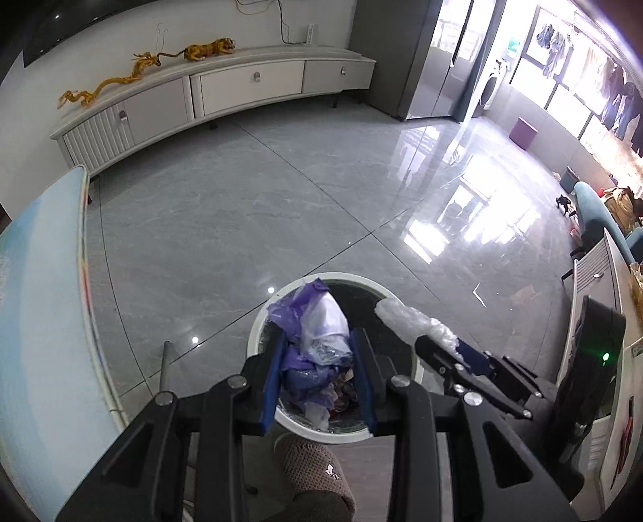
Operator: What's the camera's distance to the point at (328, 93) (cm)?
Robot: 121.7 cm
Operator: How much distance separates the camera from the point at (287, 172) (cm)?
Robot: 92.0 cm
Operator: Please tell me the depth of the point at (462, 153) as seen from the camera. (Unit: cm)
Robot: 134.5 cm
